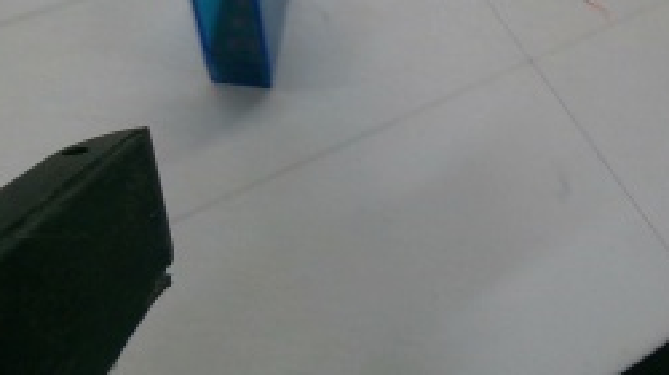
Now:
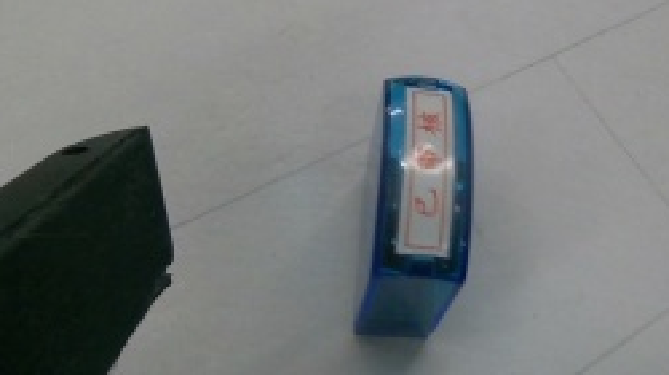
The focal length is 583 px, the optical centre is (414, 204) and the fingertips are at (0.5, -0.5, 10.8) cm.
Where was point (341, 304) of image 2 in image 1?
[203, 60]
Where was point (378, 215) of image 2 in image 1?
out of view
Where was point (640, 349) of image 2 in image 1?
[450, 108]
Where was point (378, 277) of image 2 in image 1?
out of view
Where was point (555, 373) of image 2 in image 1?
[375, 119]
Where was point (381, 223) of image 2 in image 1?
out of view
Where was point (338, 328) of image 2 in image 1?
[199, 77]
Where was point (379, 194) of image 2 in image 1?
out of view
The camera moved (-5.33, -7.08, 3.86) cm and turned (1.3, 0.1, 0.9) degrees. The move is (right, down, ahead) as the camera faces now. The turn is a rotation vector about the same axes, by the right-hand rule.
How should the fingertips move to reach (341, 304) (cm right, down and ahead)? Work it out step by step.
Same point in image 1: (203, 60)
Lens distortion: small
Without the rotation = (203, 60) rotated by (-1.3, -0.1, -0.9) degrees = (201, 77)
Parallax in y = 77 − 304 = -227 px
Pixels from centre = 77 − 204 = -127 px
Depth = (focal length × move down − pixels from centre × move ahead) ÷ parallax = (583 × (-7.08) − (-127) × 3.86) ÷ (-227) = (-4127.64 − (-490.22)) ÷ (-227) = -3637.42 ÷ (-227) = 16.0 cm
Right of the camera = (x − centre x) × depth ÷ focal length = (341 − 414) × 16.0 ÷ 583 = -2.0 cm
Down from the camera = (y − centre y) × depth ÷ focal length = (304 − 204) × 16.0 ÷ 583 = 2.7 cm
From the fingertips = (right, down, depth) − fingertips = (-2.0, 2.7, 16.0) − (0.5, -0.5, 10.8) = (-2.5, 3.2, 5.2) cm
If I closed now, would that point be between the fingertips? no
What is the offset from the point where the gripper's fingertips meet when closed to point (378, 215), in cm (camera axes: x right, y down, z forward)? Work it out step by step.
Same point in image 1: out of view, so can't triangulate
Depth ≈ 11.4 cm
Right of the camera = (x − centre x) × depth ÷ focal length = (378 − 414) × 11.4 ÷ 583 = -0.7 cm
Down from the camera = (y − centre y) × depth ÷ focal length = (215 − 204) × 11.4 ÷ 583 = 0.2 cm
From the fingertips = (right, down, depth) − fingertips = (-0.7, 0.2, 11.4) − (0.5, -0.5, 10.8) = (-1.2, 0.7, 0.6) cm
If I closed now, would that point be between the fingertips? yes
